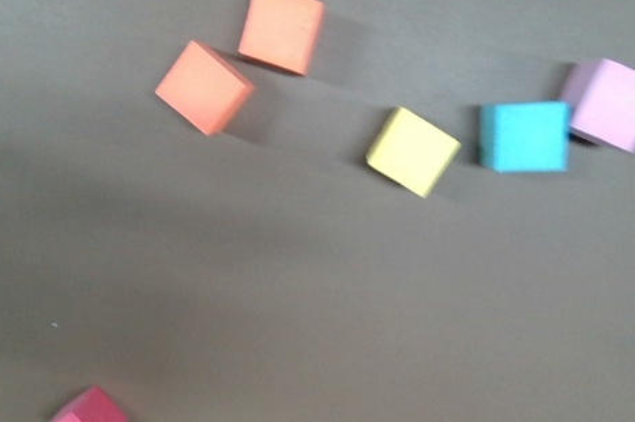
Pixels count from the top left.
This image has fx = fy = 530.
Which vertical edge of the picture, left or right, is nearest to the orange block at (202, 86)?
Left

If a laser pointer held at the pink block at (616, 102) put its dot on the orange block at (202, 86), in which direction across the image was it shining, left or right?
Left

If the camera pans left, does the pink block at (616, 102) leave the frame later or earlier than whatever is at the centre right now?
Earlier

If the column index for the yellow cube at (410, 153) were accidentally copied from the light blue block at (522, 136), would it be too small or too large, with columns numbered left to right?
Too large

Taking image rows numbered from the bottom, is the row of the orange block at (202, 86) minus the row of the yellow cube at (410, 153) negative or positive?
Positive

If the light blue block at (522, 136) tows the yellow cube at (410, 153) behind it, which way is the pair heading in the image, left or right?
Right

